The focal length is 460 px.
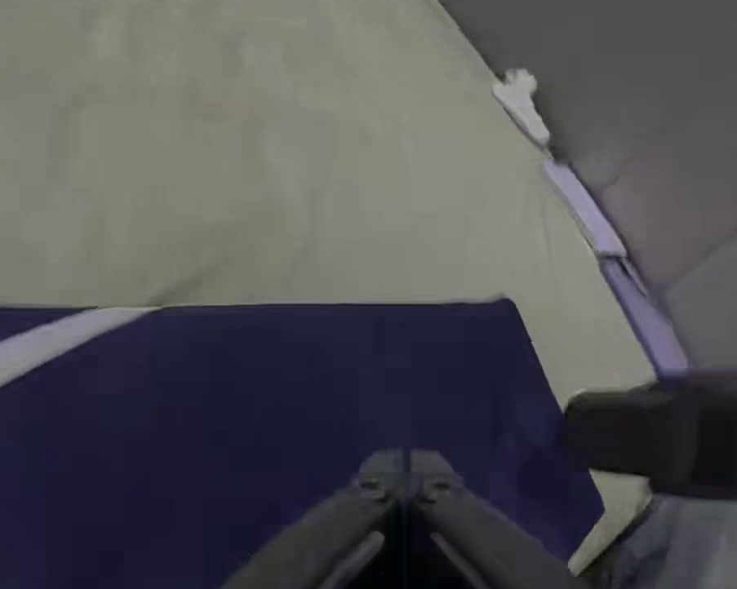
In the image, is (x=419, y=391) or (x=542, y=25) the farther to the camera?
(x=542, y=25)

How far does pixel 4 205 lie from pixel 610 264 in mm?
573

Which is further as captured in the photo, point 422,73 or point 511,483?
point 422,73

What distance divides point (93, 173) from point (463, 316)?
26.0 cm

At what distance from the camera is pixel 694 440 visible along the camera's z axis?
0.143m

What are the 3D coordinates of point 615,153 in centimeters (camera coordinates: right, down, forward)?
(32.7, -18.6, 53.8)

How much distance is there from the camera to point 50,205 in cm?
20.8

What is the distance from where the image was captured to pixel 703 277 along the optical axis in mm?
460

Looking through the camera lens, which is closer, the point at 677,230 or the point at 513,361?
the point at 513,361

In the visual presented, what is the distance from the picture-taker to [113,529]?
15.4 cm

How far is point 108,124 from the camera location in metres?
0.251

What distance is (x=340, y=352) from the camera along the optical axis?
0.844ft

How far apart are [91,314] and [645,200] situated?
59.1cm

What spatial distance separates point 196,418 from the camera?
19.6cm

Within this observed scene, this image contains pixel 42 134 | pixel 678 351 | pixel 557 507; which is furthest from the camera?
pixel 678 351

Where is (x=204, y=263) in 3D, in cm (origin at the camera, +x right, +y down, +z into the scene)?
(-9.0, -1.6, 24.5)

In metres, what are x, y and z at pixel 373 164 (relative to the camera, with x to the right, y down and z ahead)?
(0.003, -0.107, 0.370)

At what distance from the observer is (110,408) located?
17.7 cm

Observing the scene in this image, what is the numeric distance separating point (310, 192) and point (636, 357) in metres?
0.375

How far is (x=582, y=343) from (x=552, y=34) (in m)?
0.483

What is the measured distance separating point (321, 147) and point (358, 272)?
0.113 metres

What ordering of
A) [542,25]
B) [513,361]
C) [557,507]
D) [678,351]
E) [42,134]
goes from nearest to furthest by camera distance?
[42,134], [557,507], [513,361], [678,351], [542,25]

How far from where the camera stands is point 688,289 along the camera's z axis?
1.566ft
